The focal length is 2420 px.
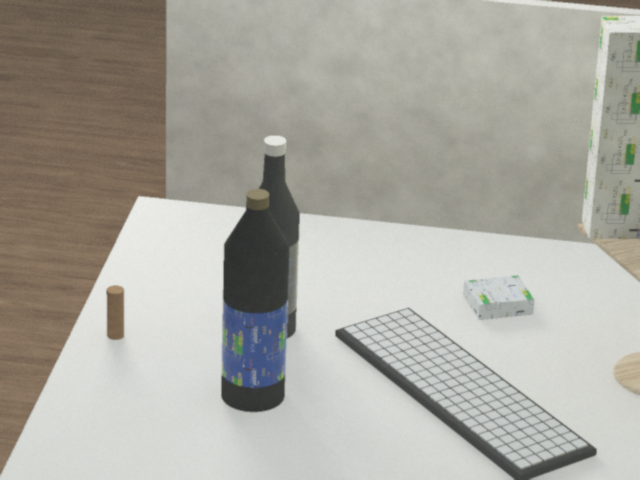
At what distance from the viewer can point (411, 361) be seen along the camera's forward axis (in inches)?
133.50

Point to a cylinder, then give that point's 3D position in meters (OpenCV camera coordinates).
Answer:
(115,312), at (-0.289, 0.102, 3.426)

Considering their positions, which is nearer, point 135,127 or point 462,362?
point 462,362

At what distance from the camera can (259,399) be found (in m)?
3.283

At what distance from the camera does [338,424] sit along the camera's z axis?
10.737 ft

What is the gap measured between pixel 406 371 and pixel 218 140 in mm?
829

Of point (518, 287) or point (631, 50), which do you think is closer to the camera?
point (631, 50)

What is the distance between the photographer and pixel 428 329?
136.64 inches

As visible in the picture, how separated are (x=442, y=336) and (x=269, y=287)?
1.167 ft

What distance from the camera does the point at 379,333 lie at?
3.461 m

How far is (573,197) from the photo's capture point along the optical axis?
13.142 ft

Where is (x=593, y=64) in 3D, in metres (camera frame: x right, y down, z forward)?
(0.439, -0.282, 3.889)

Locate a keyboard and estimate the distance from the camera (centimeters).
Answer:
[466,394], 331.9 centimeters

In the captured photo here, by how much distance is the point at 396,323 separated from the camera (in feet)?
11.425

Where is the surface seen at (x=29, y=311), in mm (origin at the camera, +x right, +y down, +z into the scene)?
(-634, 156, 5291)

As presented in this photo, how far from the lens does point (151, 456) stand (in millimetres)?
3189

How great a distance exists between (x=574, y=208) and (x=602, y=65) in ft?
2.760

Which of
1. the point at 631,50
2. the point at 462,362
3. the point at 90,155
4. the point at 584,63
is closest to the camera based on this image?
the point at 631,50

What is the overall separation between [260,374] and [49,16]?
3613mm
